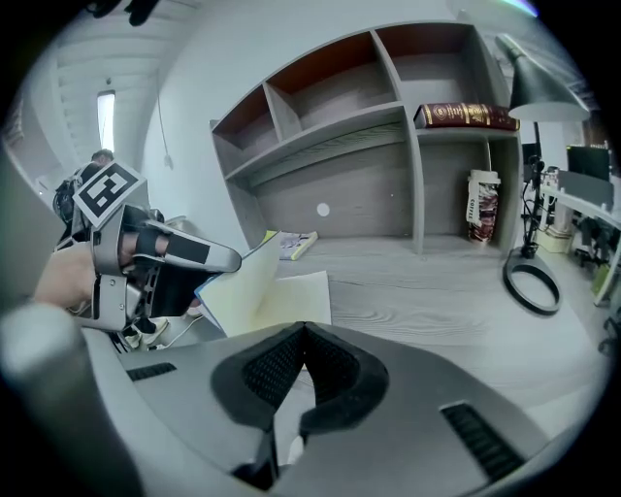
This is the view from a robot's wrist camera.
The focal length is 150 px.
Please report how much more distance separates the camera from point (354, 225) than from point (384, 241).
3.0 inches.
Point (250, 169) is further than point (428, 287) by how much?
10.4 inches.
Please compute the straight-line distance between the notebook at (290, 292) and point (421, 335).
10.0 inches.
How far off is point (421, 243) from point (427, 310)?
6.9 inches.
